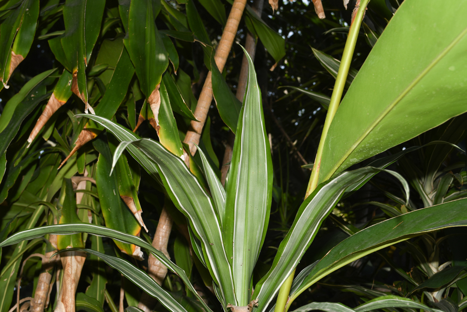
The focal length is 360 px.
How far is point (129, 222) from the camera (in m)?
0.644
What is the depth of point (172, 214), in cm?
66.1
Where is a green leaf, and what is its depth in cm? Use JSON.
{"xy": [248, 189], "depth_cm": 43.3}
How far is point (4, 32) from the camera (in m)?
0.624
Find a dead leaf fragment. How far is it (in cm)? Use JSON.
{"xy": [45, 116], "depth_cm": 59.6}
